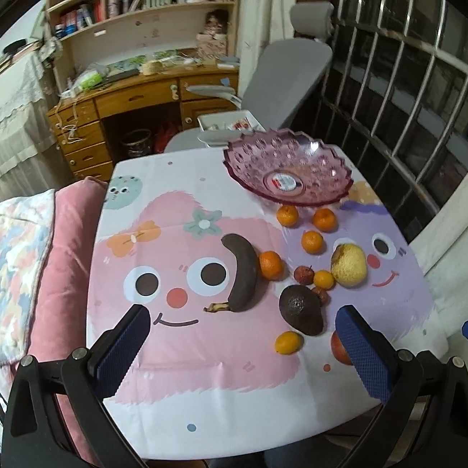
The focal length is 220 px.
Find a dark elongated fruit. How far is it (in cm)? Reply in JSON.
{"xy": [242, 293], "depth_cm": 30.7}
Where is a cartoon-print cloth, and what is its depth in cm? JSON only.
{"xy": [206, 389], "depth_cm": 25.5}
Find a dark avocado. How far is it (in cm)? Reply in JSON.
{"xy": [300, 309], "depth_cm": 28.2}
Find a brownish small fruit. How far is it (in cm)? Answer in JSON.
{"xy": [302, 273], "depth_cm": 33.6}
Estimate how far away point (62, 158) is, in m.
1.047
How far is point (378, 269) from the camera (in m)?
0.371
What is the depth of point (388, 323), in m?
0.311
